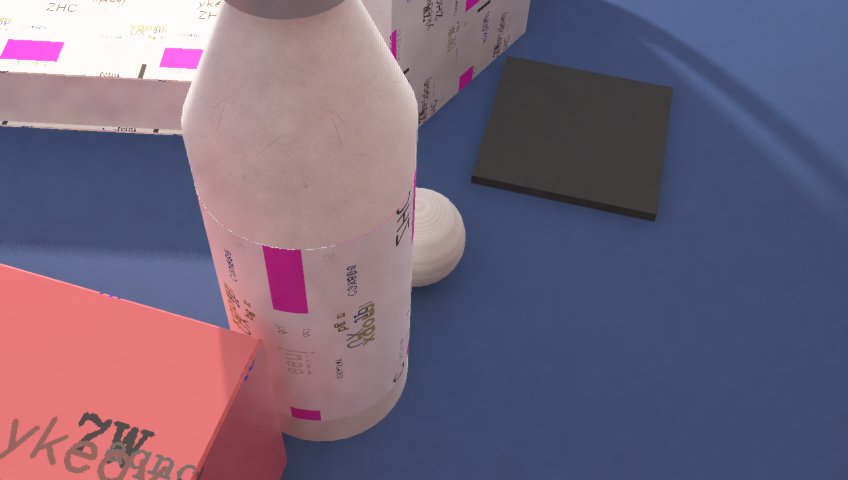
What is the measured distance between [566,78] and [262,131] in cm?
23.0

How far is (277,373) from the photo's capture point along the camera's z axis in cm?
26.5

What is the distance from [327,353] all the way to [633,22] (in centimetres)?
25.3

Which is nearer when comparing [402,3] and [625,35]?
[402,3]

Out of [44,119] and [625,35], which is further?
[625,35]

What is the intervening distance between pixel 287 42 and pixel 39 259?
0.195m

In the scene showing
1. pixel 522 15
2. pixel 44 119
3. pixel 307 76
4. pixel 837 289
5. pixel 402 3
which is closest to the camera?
pixel 307 76

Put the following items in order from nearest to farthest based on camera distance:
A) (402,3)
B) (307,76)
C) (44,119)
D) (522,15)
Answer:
1. (307,76)
2. (402,3)
3. (44,119)
4. (522,15)

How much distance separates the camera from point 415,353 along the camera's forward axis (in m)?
0.317

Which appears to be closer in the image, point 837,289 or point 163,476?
point 163,476

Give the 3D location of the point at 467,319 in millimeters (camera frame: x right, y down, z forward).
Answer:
(15, 28, 326)

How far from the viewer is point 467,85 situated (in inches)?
15.71

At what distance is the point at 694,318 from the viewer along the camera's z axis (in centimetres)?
33.0

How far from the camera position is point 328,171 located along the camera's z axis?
0.651ft

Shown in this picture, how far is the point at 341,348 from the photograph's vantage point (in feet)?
0.828

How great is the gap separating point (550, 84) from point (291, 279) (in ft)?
0.676

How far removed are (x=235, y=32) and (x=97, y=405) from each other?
0.096 m

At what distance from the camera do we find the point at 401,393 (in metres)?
0.307

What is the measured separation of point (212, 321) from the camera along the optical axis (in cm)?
32.2

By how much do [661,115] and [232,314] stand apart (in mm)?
213

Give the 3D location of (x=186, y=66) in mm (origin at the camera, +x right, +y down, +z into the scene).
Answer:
(-92, -67, 356)

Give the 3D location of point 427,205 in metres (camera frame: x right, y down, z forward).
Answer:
(0.001, -0.012, 0.313)

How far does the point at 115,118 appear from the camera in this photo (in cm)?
37.2
